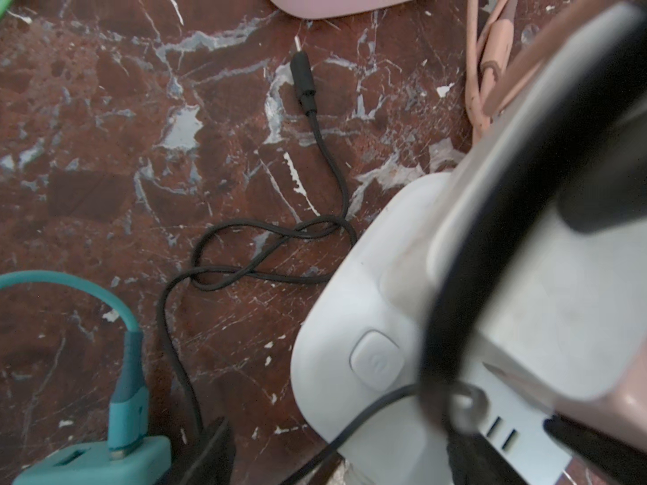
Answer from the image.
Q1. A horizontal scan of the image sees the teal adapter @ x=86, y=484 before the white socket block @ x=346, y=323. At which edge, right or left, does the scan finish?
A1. right

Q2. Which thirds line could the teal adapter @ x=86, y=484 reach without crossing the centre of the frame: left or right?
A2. left

